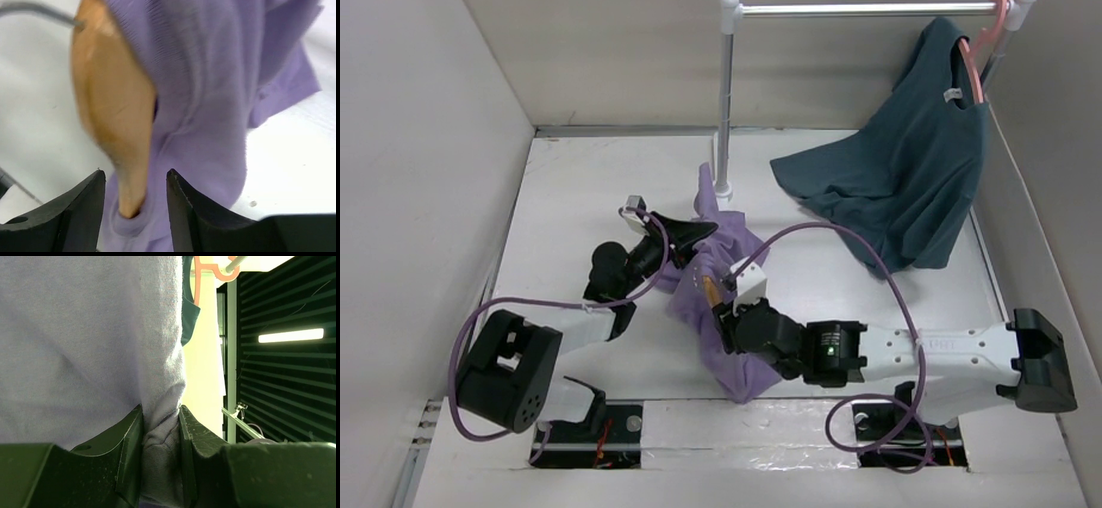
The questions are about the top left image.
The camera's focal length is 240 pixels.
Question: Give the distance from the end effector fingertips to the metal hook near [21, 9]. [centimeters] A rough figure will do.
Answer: Around 42 cm.

